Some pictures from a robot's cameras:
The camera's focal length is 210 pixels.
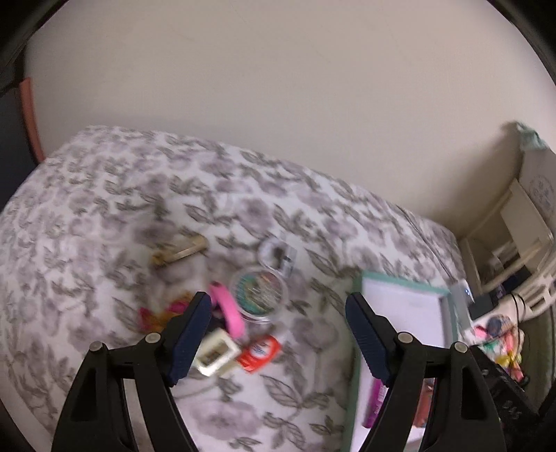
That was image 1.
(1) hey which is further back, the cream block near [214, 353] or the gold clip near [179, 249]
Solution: The gold clip.
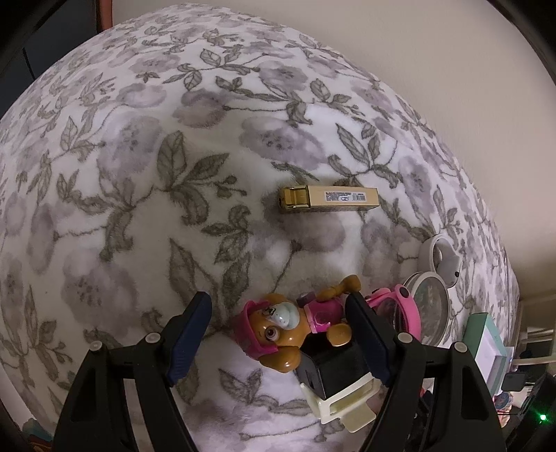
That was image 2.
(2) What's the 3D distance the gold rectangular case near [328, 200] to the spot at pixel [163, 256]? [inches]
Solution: 4.7 inches.
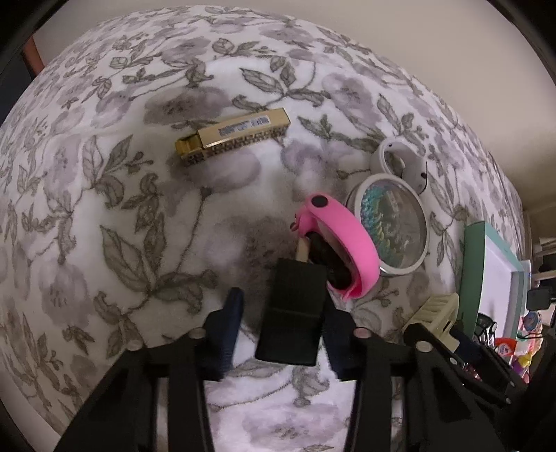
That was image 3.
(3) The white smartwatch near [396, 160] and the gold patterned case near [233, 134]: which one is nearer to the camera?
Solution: The gold patterned case.
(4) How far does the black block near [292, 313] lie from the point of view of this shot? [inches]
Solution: 3.8 inches.
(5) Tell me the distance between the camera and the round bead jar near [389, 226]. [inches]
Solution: 5.1 inches.
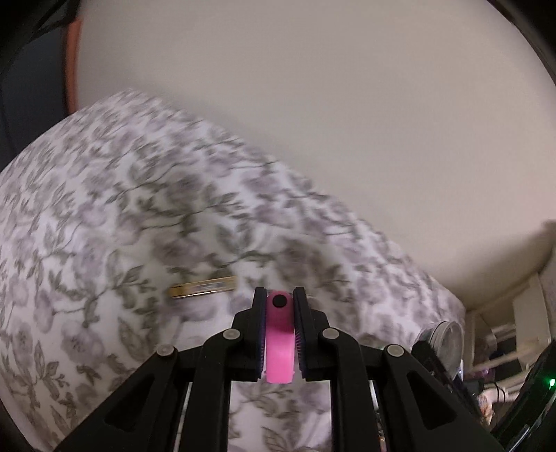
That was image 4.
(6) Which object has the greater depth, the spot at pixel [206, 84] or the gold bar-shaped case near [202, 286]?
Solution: The spot at pixel [206, 84].
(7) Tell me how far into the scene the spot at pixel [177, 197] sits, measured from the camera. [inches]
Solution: 12.3 inches.
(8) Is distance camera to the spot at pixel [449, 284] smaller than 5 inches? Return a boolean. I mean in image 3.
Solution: False
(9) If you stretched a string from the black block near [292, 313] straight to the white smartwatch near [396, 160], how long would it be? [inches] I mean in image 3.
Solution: 6.8 inches.
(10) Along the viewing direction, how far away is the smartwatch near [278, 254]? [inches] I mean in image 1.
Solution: 12.6 inches.
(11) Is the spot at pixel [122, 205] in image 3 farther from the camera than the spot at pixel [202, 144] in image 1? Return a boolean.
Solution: False
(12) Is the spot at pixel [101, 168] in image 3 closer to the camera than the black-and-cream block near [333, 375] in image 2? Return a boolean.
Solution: False
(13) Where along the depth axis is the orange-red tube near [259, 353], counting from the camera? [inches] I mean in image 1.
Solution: 8.4 inches.
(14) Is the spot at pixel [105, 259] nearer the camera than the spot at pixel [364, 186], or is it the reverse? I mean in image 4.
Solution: The spot at pixel [105, 259].
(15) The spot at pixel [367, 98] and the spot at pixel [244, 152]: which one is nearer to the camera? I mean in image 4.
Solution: The spot at pixel [367, 98].
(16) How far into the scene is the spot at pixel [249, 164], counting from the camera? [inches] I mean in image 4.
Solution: 15.8 inches.
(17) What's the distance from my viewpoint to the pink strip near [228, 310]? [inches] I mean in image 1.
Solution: 8.2 inches.
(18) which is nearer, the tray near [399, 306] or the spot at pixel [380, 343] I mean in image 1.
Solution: The spot at pixel [380, 343].
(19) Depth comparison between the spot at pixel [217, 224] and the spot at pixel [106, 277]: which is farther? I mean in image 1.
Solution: The spot at pixel [217, 224].
